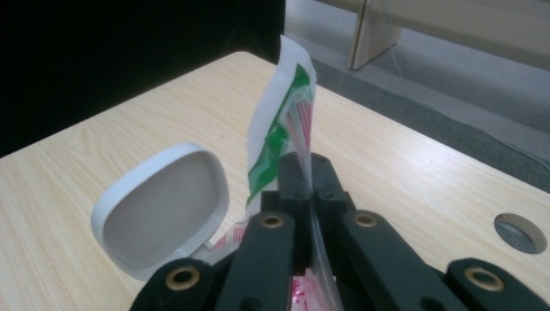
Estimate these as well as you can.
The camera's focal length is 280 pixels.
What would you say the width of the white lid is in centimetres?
7.4
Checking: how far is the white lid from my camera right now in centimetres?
15.3
